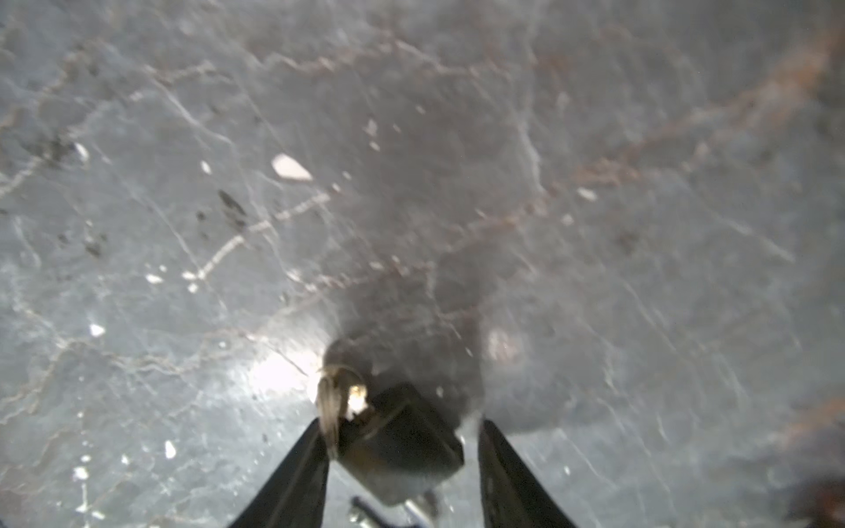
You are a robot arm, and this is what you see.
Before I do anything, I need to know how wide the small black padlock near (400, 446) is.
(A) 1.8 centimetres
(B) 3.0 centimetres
(B)
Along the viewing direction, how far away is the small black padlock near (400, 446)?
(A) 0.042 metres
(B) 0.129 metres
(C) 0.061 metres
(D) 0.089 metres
(D)
